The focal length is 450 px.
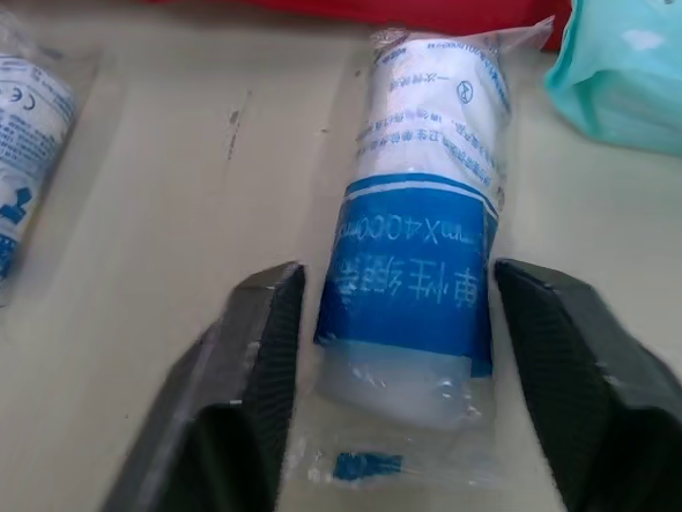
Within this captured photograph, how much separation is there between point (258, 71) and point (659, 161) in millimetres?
116

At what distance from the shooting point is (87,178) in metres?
0.137

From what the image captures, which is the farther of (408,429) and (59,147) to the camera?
(59,147)

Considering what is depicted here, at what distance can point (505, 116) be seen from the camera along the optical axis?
11.7 cm

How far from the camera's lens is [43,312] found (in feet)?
0.402

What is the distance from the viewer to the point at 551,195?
11.0 centimetres

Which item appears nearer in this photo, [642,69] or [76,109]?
[642,69]

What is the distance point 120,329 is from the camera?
117 millimetres

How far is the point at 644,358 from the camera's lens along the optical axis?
0.207ft

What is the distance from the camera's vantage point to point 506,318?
102 millimetres

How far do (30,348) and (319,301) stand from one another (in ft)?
0.256

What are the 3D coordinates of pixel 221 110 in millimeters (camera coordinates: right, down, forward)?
(-37, -45, 138)

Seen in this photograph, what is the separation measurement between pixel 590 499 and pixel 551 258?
5.2 cm

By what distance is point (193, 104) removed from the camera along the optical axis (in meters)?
0.140

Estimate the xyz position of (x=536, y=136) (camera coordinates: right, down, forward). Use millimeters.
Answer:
(52, -32, 118)

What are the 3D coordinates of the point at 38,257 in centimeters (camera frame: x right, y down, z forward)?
(-8.6, 0.0, 12.9)

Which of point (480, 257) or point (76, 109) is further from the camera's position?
point (76, 109)

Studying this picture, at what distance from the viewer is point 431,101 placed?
10.4 cm

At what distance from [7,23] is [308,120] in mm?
103

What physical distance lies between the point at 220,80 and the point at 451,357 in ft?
0.362

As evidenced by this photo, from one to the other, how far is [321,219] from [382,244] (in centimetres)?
2.8
